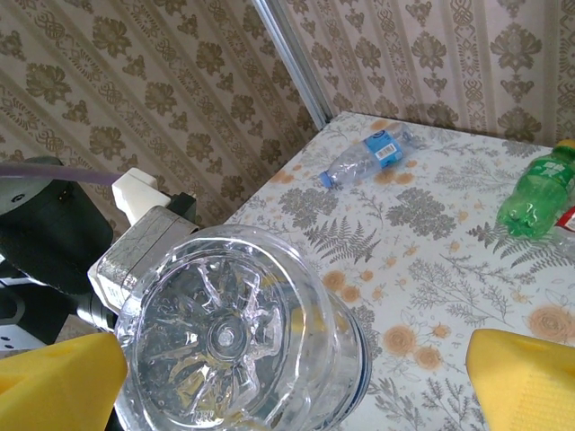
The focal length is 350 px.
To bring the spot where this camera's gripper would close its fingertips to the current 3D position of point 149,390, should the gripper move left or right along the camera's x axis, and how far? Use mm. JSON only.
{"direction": "left", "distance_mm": 51}

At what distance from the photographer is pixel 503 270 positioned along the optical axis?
459mm

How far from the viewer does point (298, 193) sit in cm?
77.4

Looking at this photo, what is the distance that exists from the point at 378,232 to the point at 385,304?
13.8 centimetres

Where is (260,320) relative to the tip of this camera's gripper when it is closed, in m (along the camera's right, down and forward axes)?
(-0.012, 0.002, 0.032)

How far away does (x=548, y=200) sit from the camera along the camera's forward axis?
1.447ft

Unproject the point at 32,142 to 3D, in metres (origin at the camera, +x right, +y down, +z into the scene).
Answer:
(-0.464, -0.131, 0.625)

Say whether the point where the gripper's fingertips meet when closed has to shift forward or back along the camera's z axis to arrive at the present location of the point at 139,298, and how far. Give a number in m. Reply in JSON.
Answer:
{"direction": "forward", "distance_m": 0.040}

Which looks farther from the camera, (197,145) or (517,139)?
(197,145)

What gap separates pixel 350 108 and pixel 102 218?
0.760 m

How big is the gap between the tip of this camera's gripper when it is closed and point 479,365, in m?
0.047

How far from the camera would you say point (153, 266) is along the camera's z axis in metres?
0.145

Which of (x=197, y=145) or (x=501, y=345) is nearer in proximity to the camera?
(x=501, y=345)

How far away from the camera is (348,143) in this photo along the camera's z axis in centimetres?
81.2

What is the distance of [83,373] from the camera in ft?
0.255

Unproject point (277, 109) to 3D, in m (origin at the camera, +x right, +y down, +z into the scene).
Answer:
(-0.033, -0.270, 0.899)

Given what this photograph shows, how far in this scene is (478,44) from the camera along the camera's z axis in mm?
532

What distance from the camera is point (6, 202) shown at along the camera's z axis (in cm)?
18.8

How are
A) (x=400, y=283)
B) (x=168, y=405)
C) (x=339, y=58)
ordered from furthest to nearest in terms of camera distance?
(x=339, y=58) > (x=400, y=283) > (x=168, y=405)

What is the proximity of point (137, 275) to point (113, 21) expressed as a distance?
2.219 ft

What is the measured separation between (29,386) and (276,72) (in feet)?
2.908

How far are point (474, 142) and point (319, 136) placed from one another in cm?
37.3

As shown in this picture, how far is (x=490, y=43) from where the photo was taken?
51.7 cm

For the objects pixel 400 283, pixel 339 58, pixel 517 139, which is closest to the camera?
pixel 400 283

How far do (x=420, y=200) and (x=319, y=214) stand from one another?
0.196 m

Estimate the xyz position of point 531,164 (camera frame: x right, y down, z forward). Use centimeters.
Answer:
(33.4, -7.0, 48.0)
